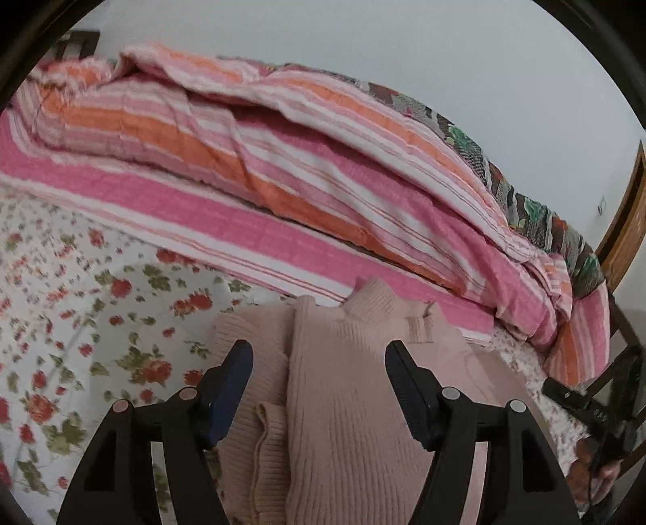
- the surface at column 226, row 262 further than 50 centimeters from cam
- no
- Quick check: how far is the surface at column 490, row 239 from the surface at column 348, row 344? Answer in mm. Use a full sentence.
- The segment joining the surface at column 490, row 239 and the surface at column 348, row 344 has a length of 284 millimeters.
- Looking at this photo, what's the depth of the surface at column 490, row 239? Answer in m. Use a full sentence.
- The surface at column 490, row 239 is at a depth of 0.307 meters.
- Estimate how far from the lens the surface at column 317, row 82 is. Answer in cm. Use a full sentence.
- The range from the camera to the surface at column 317, row 82 is 24.4 centimeters.
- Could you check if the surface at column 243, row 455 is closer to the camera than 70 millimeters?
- no
